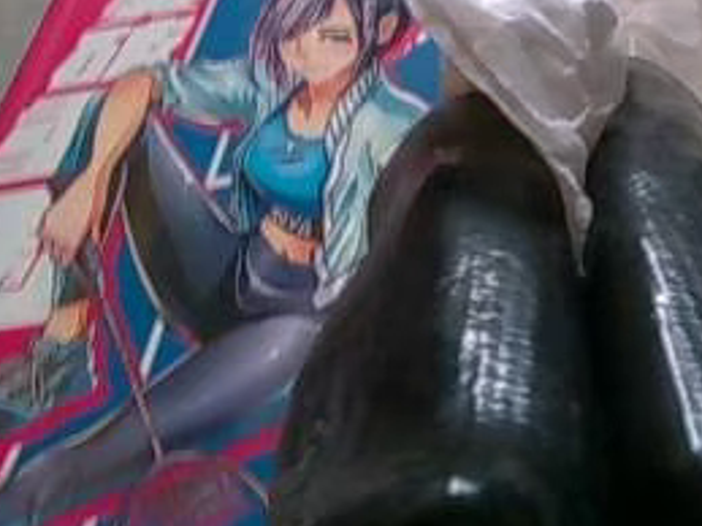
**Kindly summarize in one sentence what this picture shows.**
The picture shows two shiny black gripper fingers and a translucent, crumpled material in front of a colorful printed illustration of a seated character with a racket.

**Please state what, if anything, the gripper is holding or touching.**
The gripper appears to be touching a crumpled, translucent piece of plastic-like material.

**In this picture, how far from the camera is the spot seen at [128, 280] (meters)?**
0.317 m

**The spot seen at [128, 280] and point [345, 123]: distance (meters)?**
0.075 m

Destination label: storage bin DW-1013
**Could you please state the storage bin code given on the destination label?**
The storage bin code is DW-1013.

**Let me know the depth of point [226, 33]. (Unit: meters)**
0.350 m

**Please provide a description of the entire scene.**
Two glossy black gripper fingers occupy the right side of the view, with a crumpled, translucent plastic-like material at their upper ends. Beside and behind them is a colorful printed surface showing an illustrated character in a blue top, a pale jacket and dark leggings. The print also features pink-red and blue areas, with white panels along its left side.

